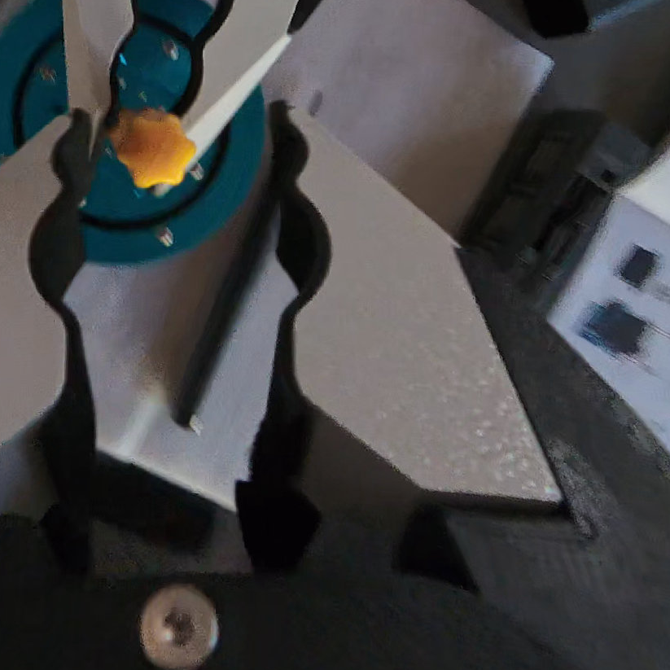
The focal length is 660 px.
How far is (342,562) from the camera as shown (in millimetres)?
65

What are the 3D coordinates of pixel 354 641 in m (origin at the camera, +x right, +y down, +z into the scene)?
(0.000, 0.022, 0.058)

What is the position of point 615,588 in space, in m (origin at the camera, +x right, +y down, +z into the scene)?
(0.022, 0.020, 0.070)

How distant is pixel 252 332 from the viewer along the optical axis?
1.231 ft

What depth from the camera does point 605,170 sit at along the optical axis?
0.377 m

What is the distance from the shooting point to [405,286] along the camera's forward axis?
3.66 inches

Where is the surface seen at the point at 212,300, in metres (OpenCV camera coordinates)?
(-0.068, -0.020, 0.363)

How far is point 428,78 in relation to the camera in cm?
36.4

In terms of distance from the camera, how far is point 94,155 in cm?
17.4

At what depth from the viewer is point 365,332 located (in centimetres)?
8.6

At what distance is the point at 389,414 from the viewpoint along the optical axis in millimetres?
78

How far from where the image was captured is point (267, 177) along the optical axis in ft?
1.150
